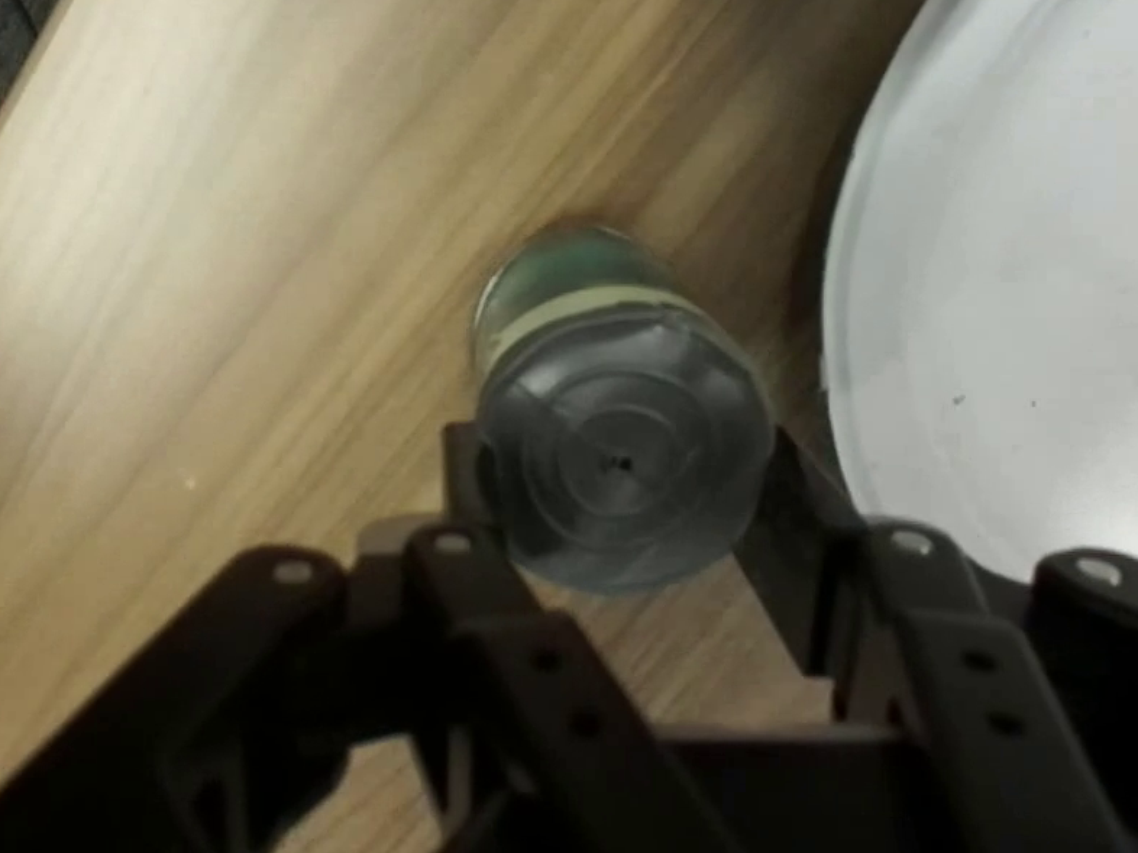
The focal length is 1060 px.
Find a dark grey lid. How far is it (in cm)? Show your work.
Pixel: (626, 487)
Edge pixels: (600, 310), (660, 584)
Apparent size = sqrt((660 - 600)^2 + (584 - 310)^2) = 280 px
True size: about 4.2 cm
Distance from the camera = focal length * true size / apparent size = 1060 * 4.2 / 280 = 15.9 cm
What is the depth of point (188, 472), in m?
0.240
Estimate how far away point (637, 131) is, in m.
0.211
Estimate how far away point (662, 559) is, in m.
0.157
